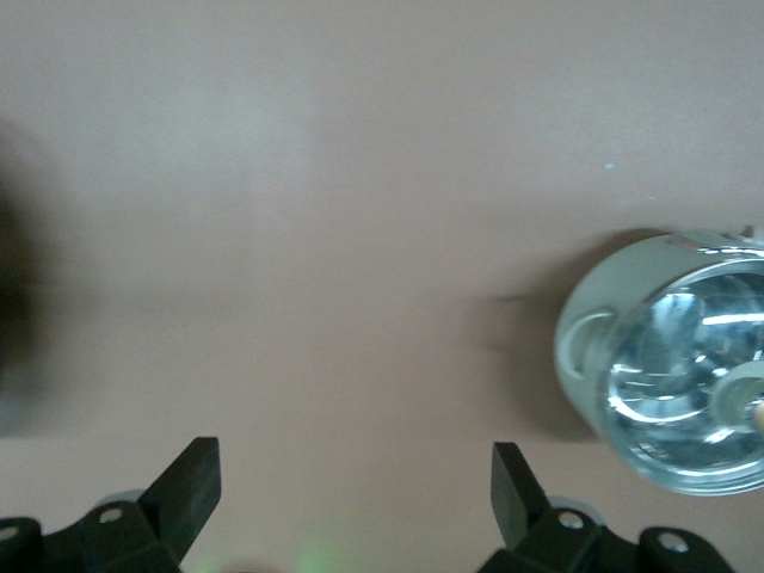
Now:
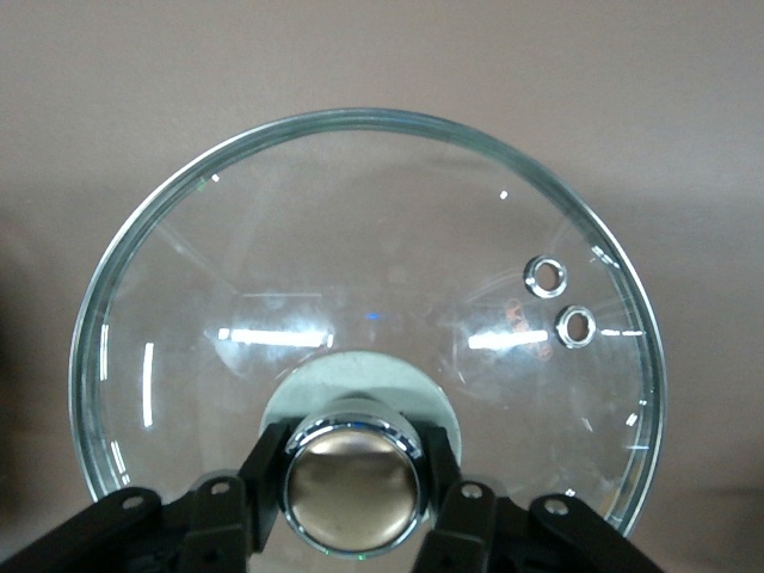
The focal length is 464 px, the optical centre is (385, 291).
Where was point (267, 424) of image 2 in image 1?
moved
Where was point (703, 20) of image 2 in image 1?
out of view
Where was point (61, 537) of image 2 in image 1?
on the gripper
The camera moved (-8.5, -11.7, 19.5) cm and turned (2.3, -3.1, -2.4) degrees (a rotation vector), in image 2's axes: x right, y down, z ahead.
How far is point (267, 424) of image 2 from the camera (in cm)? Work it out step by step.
In image 1: it moved, so can't triangulate
Depth by eye ~ 15.9 cm
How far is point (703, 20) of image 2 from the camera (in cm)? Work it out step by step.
In image 1: out of view, so can't triangulate
Depth by eye ~ 28.4 cm
